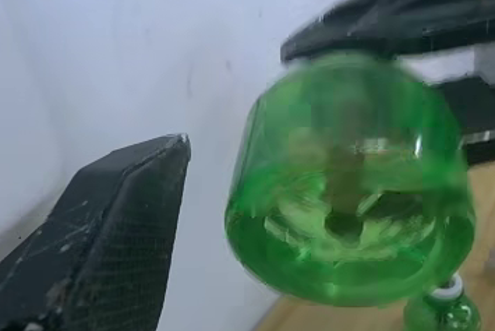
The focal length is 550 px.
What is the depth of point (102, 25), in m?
0.21
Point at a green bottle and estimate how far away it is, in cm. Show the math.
Location: (350, 210)
Edges: (330, 303), (388, 62)
Span in pixels = √((388 − 330)² + (303 − 62)²) = 248 px
Actual span ≈ 5.4 cm
Depth = focal length × actual span / span in pixels = 550 × 5.4 / 248 = 12.0 cm
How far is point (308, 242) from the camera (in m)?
0.12
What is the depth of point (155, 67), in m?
0.23
